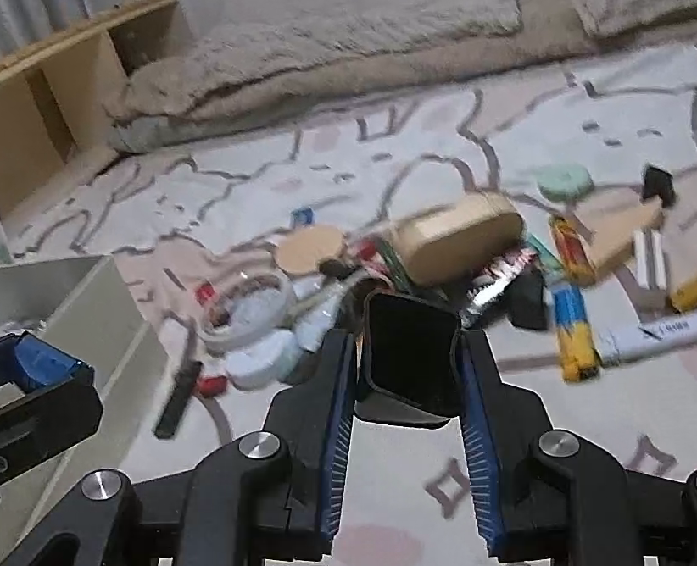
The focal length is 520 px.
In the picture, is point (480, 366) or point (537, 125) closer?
point (480, 366)

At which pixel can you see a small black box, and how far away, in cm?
(409,357), 11.7 cm

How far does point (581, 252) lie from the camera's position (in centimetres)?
34.9

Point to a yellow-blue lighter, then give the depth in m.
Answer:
(574, 335), 0.295 m

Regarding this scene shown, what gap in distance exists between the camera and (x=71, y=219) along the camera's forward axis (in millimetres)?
807

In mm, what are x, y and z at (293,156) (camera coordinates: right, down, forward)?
(-79, -178, 725)

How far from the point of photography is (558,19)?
28.17 inches

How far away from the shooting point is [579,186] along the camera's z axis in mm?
416

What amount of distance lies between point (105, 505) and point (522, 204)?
431 mm

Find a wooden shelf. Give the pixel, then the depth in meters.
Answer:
[64,89], 1.097 meters

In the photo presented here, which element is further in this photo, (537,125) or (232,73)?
(232,73)

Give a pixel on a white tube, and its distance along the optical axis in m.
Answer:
[661, 335], 0.264 m

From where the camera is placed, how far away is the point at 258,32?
87.5cm

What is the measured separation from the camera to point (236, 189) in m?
0.698

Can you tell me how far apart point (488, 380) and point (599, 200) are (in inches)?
14.75

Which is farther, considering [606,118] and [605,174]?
[606,118]

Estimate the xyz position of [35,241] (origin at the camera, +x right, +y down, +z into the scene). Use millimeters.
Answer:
(-528, -51, 764)

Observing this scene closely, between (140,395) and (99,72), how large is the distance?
3.105ft

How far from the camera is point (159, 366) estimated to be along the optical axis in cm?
42.6

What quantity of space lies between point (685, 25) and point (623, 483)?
0.856m

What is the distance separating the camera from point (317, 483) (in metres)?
0.078
